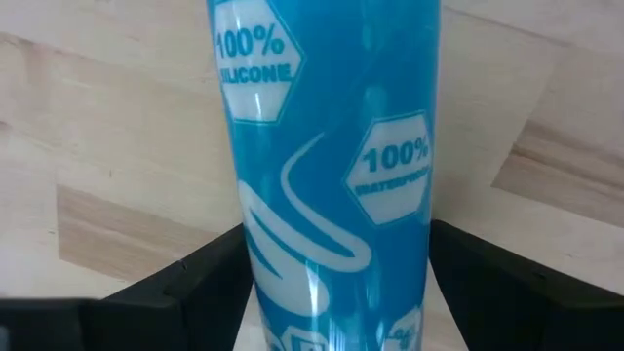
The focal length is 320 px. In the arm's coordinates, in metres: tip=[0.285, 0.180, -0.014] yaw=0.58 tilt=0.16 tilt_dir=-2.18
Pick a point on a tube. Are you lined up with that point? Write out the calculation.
Tube: at (331, 175)
Going straight down, the gripper lands at: (344, 230)
Error right in the image ≈ -0.003 m
Error up in the image ≈ 0.034 m
Image right, in the arm's axes = (cos(yaw), sin(yaw)) = (cos(0.58), sin(0.58)) = (0.836, 0.548)
Image up, in the arm's axes = (-sin(yaw), cos(yaw)) = (-0.548, 0.836)
Move = error right · image right + error up · image up = -0.003 · (0.836, 0.548) + 0.034 · (-0.548, 0.836) = (-0.021, 0.027) m
New position = tip + move = (0.285, 0.180) + (-0.021, 0.027) = (0.264, 0.207) m
Length of the move = √((-0.021)² + 0.027²) = 0.034 m
Lined up (within 0.02 m)? 0.034 ≥ 0.02, so no
